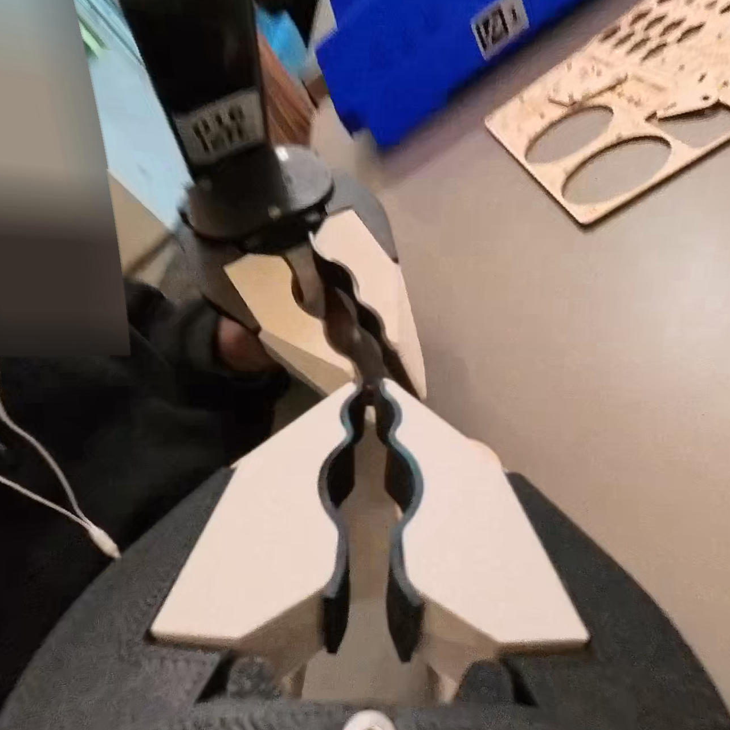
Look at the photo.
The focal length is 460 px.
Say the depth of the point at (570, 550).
I'd estimate 73 millimetres.
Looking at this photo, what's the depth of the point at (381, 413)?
About 123 millimetres from the camera.
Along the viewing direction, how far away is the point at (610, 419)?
I'd estimate 178 millimetres.
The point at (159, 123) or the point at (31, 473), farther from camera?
The point at (159, 123), it's more distant.
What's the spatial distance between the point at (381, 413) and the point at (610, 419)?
I'd say 107 millimetres.
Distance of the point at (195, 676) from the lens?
Roughly 55 millimetres from the viewpoint.
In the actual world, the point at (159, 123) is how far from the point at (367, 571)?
5081 millimetres or so.
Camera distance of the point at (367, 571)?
Around 198 millimetres.
